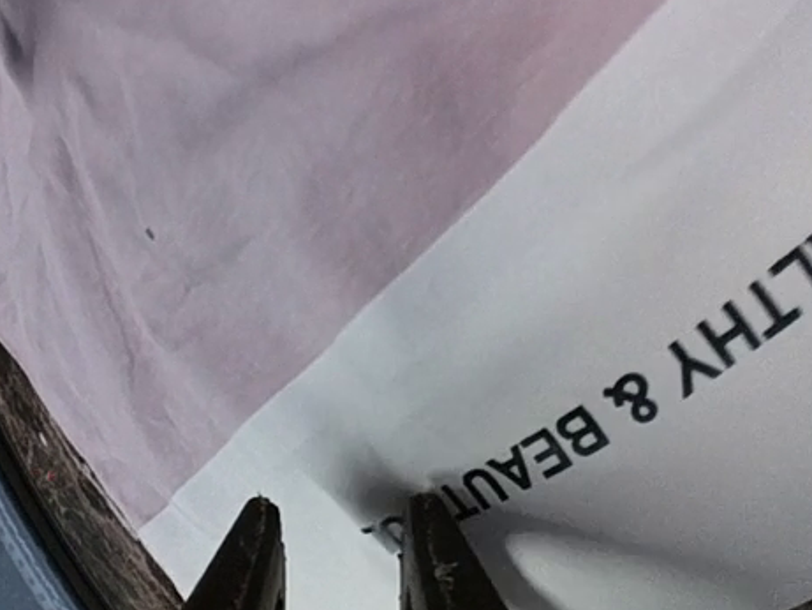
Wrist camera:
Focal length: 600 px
(1) Does the end effector need a leftward or rightward shift to align with the pink fabric at pixel (270, 46)?
A) left
B) right
Solution: A
(2) The pink fabric at pixel (270, 46) — depth?
A) 6.1 cm
B) 4.2 cm
C) 9.0 cm
D) 13.2 cm
Solution: C
(3) What is the up/down distance the TCP must travel in the tool frame to align with the pink fabric at pixel (270, 46)?
A) down by 7.6 cm
B) up by 7.6 cm
Solution: B
